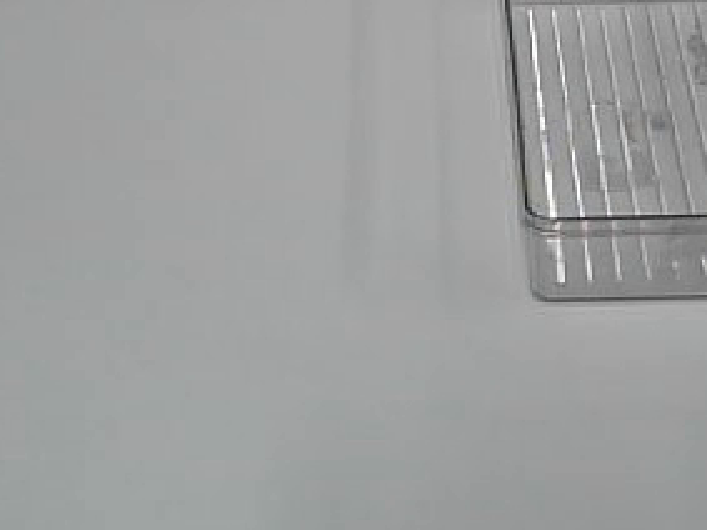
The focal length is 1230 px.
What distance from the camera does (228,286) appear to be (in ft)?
1.530

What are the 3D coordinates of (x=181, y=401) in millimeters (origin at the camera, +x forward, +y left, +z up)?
(435, 59, -47)

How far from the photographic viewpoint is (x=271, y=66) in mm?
545

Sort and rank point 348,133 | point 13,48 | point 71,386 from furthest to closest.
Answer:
point 13,48, point 348,133, point 71,386

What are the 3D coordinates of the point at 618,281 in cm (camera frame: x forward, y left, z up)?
(44.9, -9.8, -0.6)

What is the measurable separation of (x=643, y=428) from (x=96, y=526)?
0.184m

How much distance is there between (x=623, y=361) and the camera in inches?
17.12

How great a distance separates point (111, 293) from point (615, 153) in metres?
0.208

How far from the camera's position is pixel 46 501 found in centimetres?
41.3

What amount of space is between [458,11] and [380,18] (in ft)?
0.117

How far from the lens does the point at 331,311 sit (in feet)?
1.497

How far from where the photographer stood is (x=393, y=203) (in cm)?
48.9

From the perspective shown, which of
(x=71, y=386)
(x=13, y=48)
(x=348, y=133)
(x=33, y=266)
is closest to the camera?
(x=71, y=386)

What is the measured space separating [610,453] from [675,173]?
13.7 centimetres

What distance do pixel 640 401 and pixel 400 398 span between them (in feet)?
0.275

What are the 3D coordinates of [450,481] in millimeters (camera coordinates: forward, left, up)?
(407, -32, -72)

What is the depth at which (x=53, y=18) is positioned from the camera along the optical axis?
0.572 m

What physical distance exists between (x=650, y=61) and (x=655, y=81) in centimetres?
1.3

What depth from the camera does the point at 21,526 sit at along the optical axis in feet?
1.336

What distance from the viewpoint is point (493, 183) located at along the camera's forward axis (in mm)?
493

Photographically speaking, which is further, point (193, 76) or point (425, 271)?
point (193, 76)
